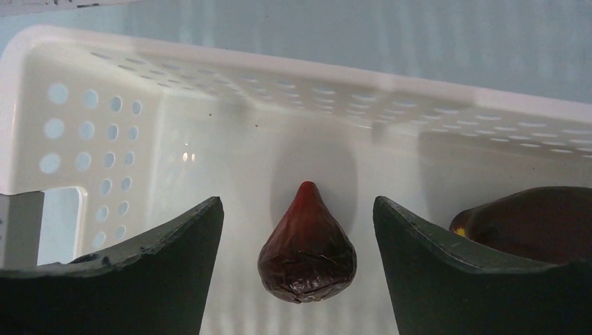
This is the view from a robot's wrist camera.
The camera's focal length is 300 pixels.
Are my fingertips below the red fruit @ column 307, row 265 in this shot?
no

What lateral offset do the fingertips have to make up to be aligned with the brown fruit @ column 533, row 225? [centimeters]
9.8 centimeters to the right

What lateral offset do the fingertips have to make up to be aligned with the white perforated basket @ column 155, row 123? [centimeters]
8.9 centimeters to the left

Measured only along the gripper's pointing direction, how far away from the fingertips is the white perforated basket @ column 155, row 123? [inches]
about 2.3 inches

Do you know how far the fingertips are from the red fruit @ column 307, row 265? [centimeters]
about 3.0 centimeters

